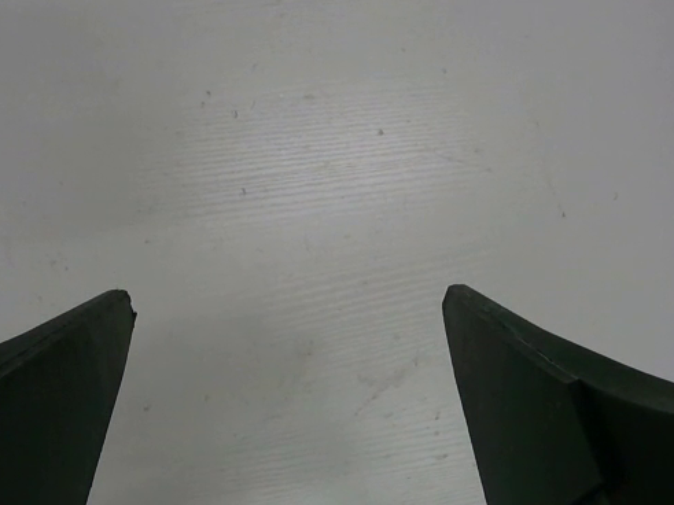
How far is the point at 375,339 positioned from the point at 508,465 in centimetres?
21.0

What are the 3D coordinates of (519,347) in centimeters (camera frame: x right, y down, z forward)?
(3.2, 1.7, 9.9)

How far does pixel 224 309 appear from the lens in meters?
0.300

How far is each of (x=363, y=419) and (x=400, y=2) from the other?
246 millimetres

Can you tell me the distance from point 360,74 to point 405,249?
105 mm

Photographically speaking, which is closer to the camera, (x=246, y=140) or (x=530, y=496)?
(x=530, y=496)

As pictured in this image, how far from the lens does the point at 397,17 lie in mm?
319

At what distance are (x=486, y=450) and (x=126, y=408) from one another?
0.750ft

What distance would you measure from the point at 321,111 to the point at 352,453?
196 millimetres

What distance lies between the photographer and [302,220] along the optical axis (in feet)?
1.012

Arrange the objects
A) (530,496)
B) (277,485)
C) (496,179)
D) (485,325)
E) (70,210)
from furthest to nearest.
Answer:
(496,179)
(277,485)
(70,210)
(485,325)
(530,496)

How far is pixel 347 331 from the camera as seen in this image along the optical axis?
0.313 meters

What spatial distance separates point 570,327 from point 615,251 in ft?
0.183

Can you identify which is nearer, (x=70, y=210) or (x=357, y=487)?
(x=70, y=210)

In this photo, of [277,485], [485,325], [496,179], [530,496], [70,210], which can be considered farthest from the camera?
[496,179]

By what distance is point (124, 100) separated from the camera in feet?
0.951

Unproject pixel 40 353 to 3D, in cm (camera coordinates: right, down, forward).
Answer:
(-5.4, 1.9, 9.7)

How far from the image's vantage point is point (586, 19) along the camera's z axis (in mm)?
342

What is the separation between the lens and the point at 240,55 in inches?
11.88

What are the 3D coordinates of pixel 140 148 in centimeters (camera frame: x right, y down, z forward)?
(-10.8, -5.7, 29.2)

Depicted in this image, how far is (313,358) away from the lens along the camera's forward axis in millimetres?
309

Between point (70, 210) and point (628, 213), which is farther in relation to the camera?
point (628, 213)

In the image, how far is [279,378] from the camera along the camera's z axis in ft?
1.003
